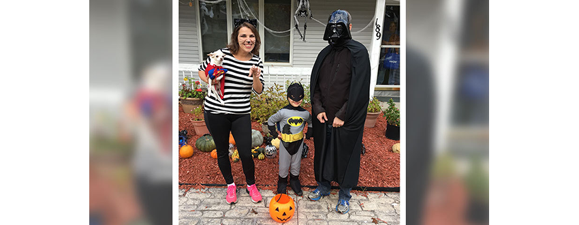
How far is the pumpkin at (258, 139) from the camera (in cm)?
446.1
